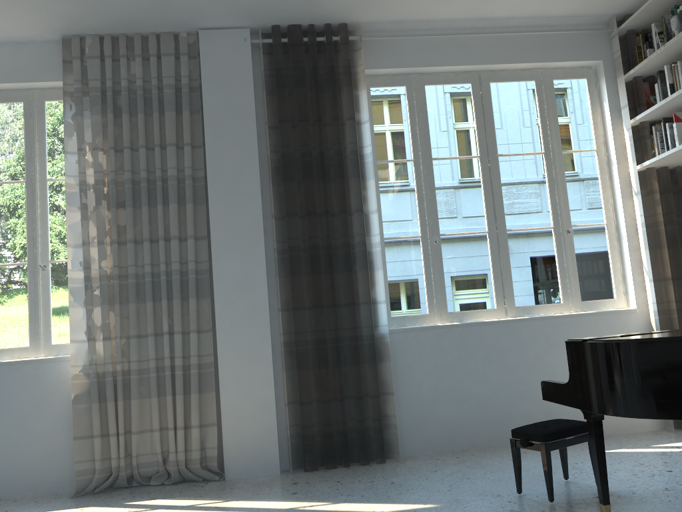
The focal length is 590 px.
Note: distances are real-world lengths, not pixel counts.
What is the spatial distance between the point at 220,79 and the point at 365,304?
77.0 inches

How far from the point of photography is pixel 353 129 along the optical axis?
4.36 meters

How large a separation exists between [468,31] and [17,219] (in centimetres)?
370

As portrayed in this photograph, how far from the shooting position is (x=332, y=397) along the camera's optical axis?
166 inches

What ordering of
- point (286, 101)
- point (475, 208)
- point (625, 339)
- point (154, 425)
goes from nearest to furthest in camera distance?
point (625, 339)
point (154, 425)
point (286, 101)
point (475, 208)

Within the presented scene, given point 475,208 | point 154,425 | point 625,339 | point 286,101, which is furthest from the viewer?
point 475,208

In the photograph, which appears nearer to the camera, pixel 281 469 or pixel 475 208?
pixel 281 469

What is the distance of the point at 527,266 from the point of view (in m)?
4.60

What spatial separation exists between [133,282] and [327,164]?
164 centimetres

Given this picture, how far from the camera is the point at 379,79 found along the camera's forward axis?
4.67 metres

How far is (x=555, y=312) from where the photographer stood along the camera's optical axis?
4577mm

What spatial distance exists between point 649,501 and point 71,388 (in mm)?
3490

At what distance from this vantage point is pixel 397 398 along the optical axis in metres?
4.29

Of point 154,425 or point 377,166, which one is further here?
point 377,166

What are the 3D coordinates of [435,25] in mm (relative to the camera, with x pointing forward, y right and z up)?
(4597, 739, 1855)

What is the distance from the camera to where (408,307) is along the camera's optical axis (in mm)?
4479

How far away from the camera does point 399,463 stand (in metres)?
4.07

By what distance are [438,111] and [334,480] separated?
9.41 feet

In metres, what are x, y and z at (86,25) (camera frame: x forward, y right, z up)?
(4.20, -1.81, 1.69)

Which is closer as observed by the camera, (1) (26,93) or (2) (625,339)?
(2) (625,339)

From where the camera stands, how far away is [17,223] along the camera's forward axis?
4289 millimetres

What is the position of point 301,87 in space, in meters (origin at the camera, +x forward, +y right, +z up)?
(4.36, -0.29, 1.30)

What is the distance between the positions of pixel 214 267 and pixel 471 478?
218 cm
